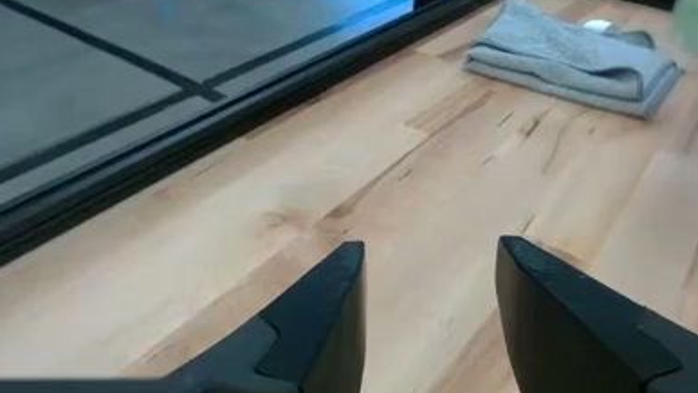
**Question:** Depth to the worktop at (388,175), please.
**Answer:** ~14.2 inches

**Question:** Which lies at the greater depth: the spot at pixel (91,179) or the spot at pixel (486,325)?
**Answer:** the spot at pixel (91,179)

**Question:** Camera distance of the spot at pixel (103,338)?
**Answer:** ~10.2 inches

